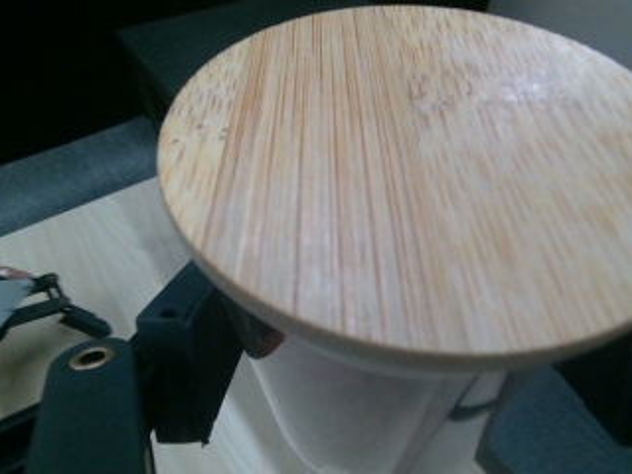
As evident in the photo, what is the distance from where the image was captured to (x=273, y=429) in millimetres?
339

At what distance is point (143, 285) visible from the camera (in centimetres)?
43.1

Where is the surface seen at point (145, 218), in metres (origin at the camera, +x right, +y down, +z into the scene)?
(-0.187, -0.021, 0.490)

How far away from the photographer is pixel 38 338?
39.5cm

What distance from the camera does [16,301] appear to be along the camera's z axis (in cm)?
29.5

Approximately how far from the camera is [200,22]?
32.7 centimetres

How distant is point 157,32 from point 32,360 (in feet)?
0.947

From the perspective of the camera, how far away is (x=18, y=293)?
0.972ft

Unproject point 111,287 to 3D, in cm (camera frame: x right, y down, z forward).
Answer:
(-19.6, 4.9, 42.9)

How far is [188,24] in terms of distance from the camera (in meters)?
0.324

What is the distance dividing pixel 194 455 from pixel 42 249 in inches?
10.85

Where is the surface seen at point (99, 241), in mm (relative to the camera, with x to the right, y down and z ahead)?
(-225, 5, 468)

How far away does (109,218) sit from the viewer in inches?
19.29

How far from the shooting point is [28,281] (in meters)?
0.301
